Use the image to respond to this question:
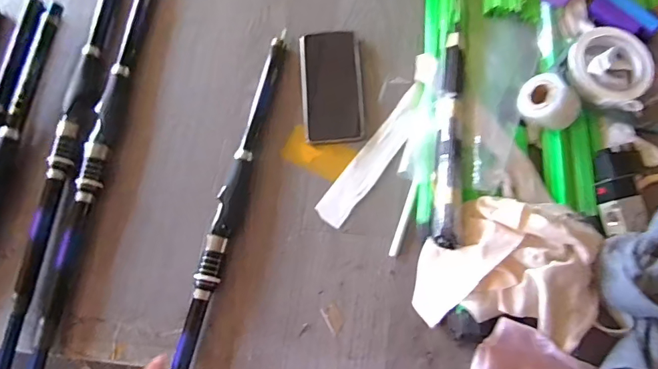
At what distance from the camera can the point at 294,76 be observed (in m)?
0.621

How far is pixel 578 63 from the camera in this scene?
0.536m

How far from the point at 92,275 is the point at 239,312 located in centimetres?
19.3

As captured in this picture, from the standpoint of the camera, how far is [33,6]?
704mm

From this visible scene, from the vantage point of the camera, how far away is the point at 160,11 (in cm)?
68.5

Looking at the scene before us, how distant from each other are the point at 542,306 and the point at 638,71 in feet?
1.099

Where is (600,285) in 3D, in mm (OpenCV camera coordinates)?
(304, 113, 460)

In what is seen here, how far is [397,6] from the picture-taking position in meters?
0.645

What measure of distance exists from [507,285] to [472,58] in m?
0.294

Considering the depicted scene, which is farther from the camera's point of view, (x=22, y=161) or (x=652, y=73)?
(x=22, y=161)

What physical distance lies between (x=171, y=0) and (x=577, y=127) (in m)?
0.583

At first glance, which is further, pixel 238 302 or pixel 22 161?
pixel 22 161

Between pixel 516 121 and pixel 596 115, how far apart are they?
106mm

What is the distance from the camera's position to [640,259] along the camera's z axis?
1.430ft

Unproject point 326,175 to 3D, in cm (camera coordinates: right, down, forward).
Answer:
(-0.1, -0.9, 58.1)

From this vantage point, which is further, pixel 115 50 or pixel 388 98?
pixel 115 50

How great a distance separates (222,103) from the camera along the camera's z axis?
635mm

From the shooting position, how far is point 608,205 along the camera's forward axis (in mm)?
486

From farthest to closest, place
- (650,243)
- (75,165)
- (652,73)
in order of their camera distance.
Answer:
1. (75,165)
2. (652,73)
3. (650,243)

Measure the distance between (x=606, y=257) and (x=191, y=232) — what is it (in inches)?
19.30

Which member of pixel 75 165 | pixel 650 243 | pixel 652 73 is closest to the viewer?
pixel 650 243

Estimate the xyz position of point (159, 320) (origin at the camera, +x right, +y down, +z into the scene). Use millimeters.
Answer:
(-199, 165, 546)

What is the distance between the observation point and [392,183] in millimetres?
560
